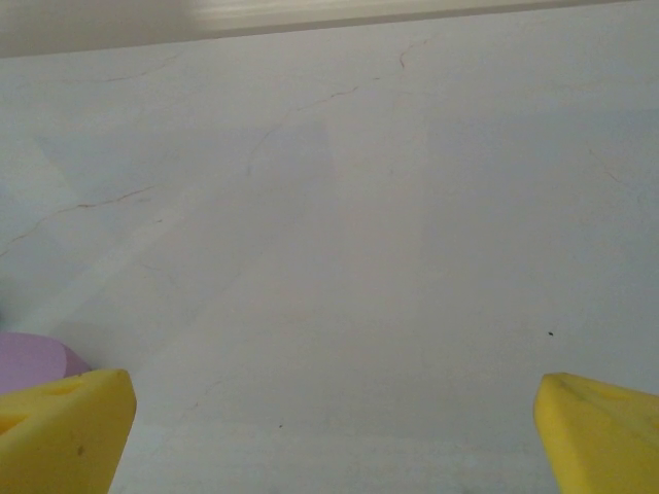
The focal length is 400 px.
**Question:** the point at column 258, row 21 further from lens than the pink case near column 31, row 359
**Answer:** yes

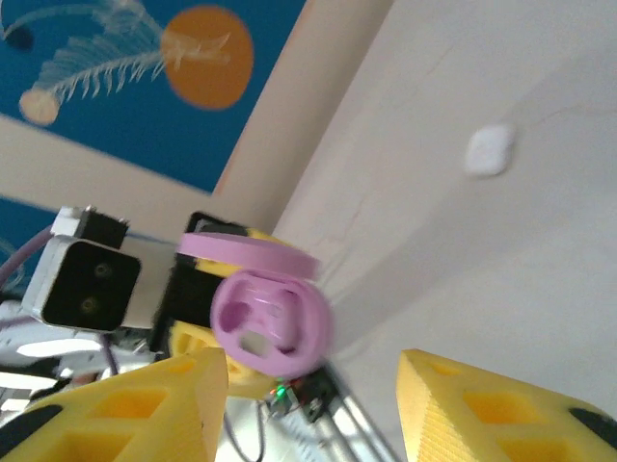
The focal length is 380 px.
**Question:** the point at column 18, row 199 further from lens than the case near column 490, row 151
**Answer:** yes

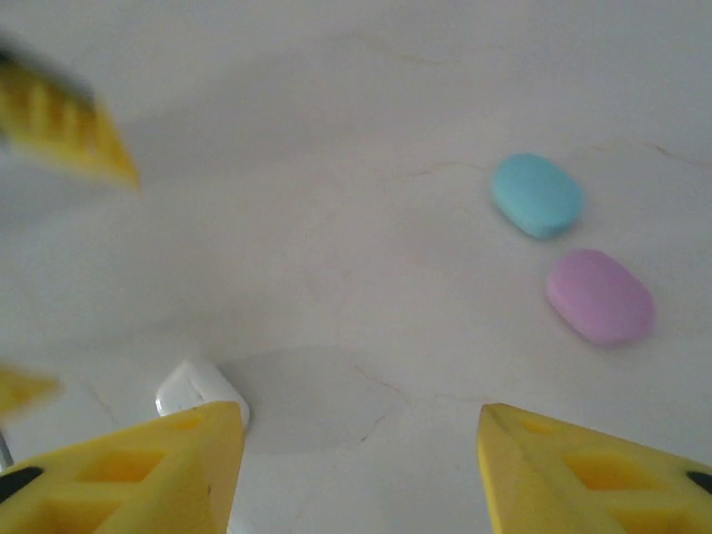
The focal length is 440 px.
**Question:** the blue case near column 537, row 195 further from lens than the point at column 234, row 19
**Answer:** no

